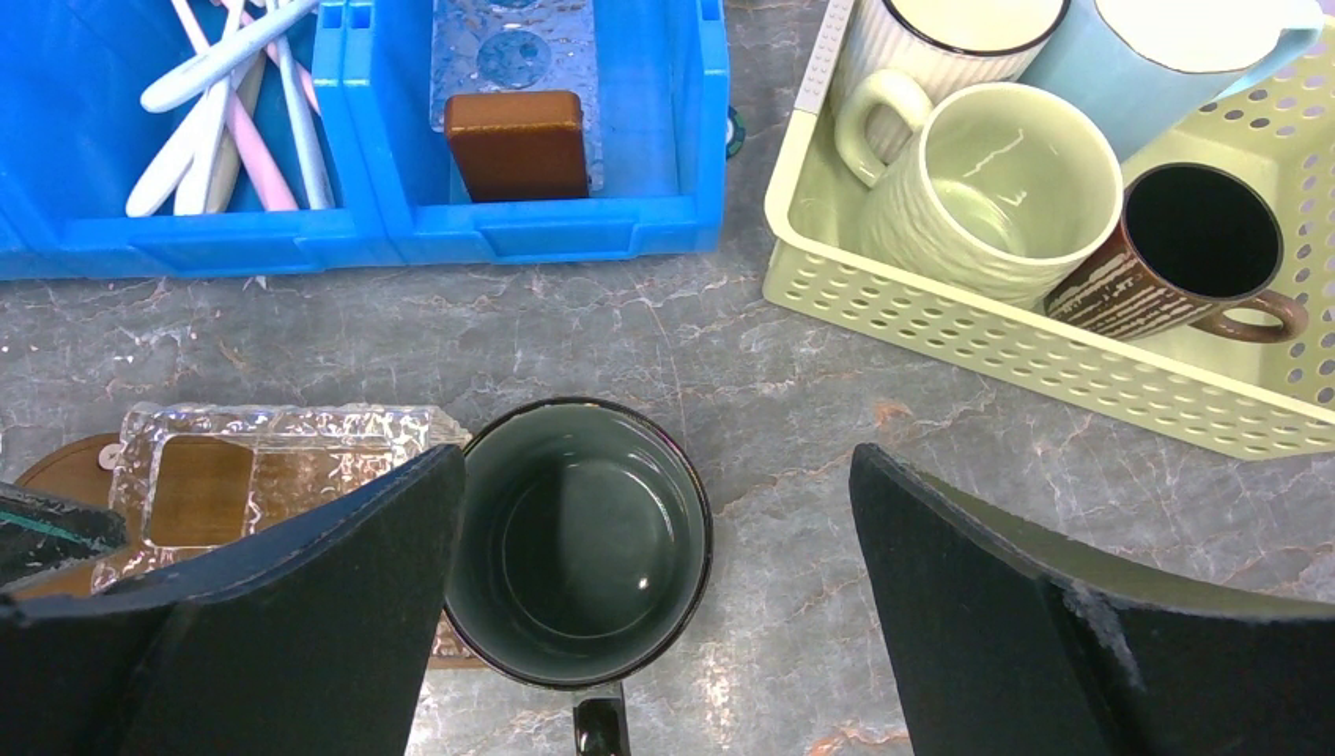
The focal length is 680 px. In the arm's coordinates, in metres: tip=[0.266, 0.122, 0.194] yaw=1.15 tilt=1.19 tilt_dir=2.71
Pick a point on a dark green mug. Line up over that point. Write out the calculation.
Dark green mug: pixel (586, 528)
Where the gripper would land: (649, 522)
Gap right in the picture ≈ -0.026 m
Gap up in the picture ≈ -0.002 m
Picture right, in the arm's axes = (cos(yaw), sin(yaw)) = (cos(1.15), sin(1.15)) = (0.408, 0.913)
Picture up, in the arm's axes = (-sin(yaw), cos(yaw)) = (-0.913, 0.408)
Move = gap right × picture right + gap up × picture up = -0.026 × (0.408, 0.913) + (-0.002) × (-0.913, 0.408) = (-0.009, -0.025) m
Goal = tip + move = (0.266, 0.122) + (-0.009, -0.025) = (0.257, 0.097) m
Length of the move = √((-0.009)² + (-0.025)²) = 0.027 m
Lined up already (within 0.02 m)? 0.027 ≥ 0.02, so no
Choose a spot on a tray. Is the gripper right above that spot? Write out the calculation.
Tray: pixel (1216, 392)
Where the gripper would land: (649, 522)
Gap right in the picture ≈ 0.236 m
Gap up in the picture ≈ 0.051 m
Picture right, in the arm's axes = (cos(yaw), sin(yaw)) = (cos(1.15), sin(1.15)) = (0.408, 0.913)
Picture up, in the arm's axes = (-sin(yaw), cos(yaw)) = (-0.913, 0.408)
Move = gap right × picture right + gap up × picture up = 0.236 × (0.408, 0.913) + 0.051 × (-0.913, 0.408) = (0.050, 0.236) m
Goal = tip + move = (0.266, 0.122) + (0.050, 0.236) = (0.316, 0.358) m
Length of the move = √(0.050² + 0.236²) = 0.241 m
Lined up (within 0.02 m)? 0.241 ≥ 0.02, so no
